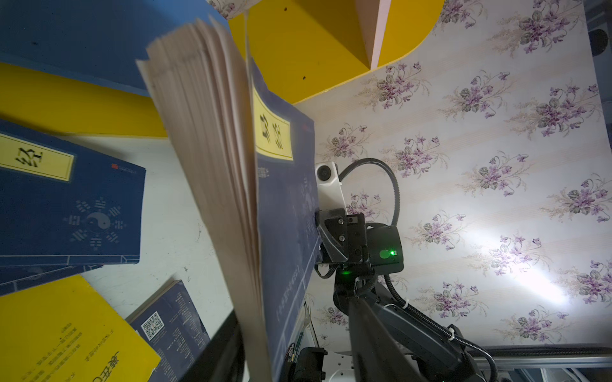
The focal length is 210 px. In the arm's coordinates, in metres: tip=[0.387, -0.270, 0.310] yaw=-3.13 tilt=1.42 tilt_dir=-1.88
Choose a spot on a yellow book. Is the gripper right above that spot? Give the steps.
Yellow book: pixel (67, 338)
Going straight down, the gripper lands at: (283, 314)
Offset right in the image ≈ 0.039 m, after correcting for the viewing angle (in raw pixels, the point is left of the landing spot)
Offset up in the image ≈ 0.019 m, after correcting for the viewing angle (in raw pixels, the point is below the landing spot)
Image right, in the arm's axes = (cos(yaw), sin(yaw)) = (cos(-3.13), sin(-3.13)) = (-1.000, -0.012)
Image up, in the arm's axes = (-sin(yaw), cos(yaw)) = (0.012, -1.000)
Move = offset right * image right + offset up * image up = 0.039 * (-1.000, -0.012) + 0.019 * (0.012, -1.000) = (-0.039, -0.019) m
New position = tip + move = (0.387, -0.270) + (-0.039, -0.019) = (0.348, -0.289) m
Length of the move = sqrt((-0.039)^2 + (-0.019)^2) = 0.043 m
Lined up (within 0.02 m)? 0.043 >= 0.02, so no
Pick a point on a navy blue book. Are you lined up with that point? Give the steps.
Navy blue book: pixel (71, 193)
Going straight down, the gripper lands at: (283, 314)
Offset right in the image ≈ -0.038 m
Offset up in the image ≈ 0.137 m
Image right, in the arm's axes = (cos(yaw), sin(yaw)) = (cos(-3.13), sin(-3.13)) = (-1.000, -0.012)
Image up, in the arm's axes = (-sin(yaw), cos(yaw)) = (0.012, -1.000)
Move = offset right * image right + offset up * image up = -0.038 * (-1.000, -0.012) + 0.137 * (0.012, -1.000) = (0.040, -0.137) m
New position = tip + move = (0.387, -0.270) + (0.040, -0.137) = (0.427, -0.407) m
Length of the move = sqrt(0.040^2 + (-0.137)^2) = 0.143 m
Lined up (within 0.02 m)? 0.143 >= 0.02, so no
